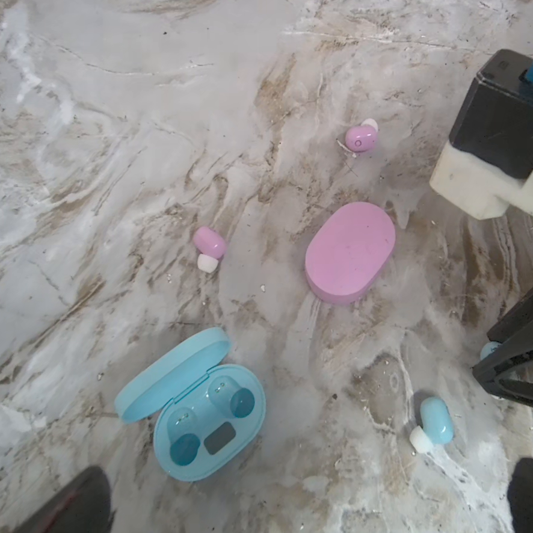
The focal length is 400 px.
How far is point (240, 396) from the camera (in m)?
0.209
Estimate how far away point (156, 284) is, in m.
0.251
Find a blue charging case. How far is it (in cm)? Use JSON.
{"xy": [209, 396], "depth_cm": 20.9}
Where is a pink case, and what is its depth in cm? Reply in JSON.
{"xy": [353, 243], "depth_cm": 22.7}
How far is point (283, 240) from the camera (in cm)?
25.9
